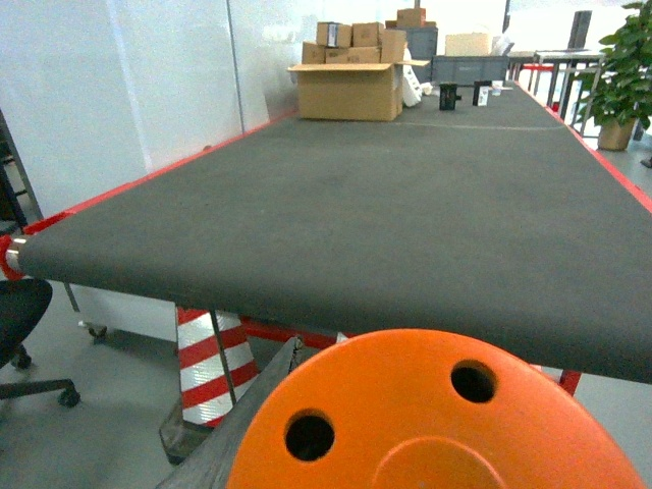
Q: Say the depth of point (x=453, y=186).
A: Point (x=453, y=186) sits 1.040 meters from the camera.
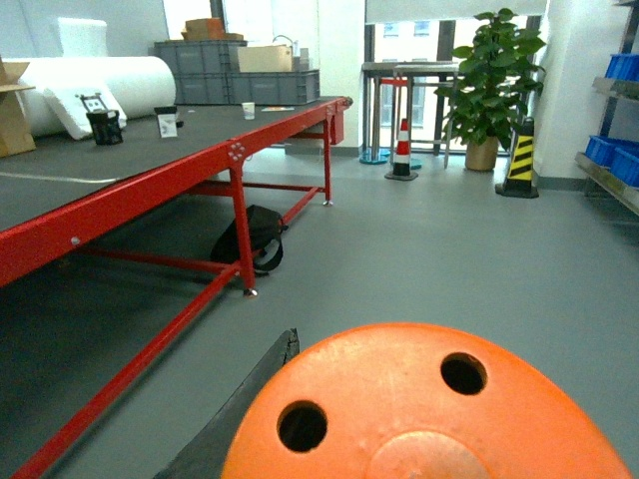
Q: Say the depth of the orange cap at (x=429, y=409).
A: The orange cap at (x=429, y=409) sits 0.074 meters from the camera.
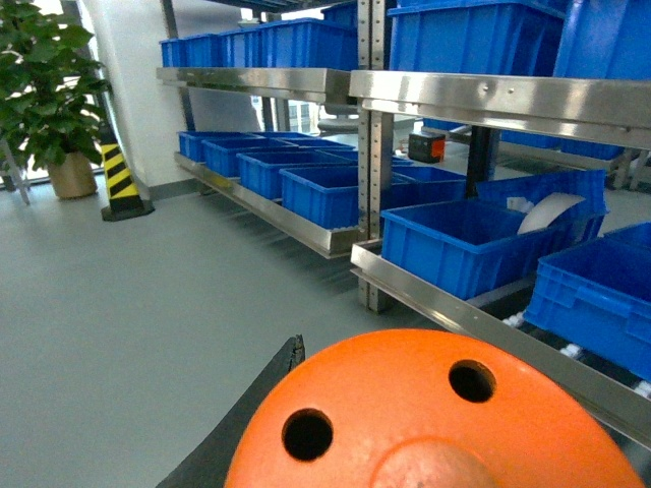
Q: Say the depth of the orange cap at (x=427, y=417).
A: The orange cap at (x=427, y=417) sits 0.073 meters from the camera.
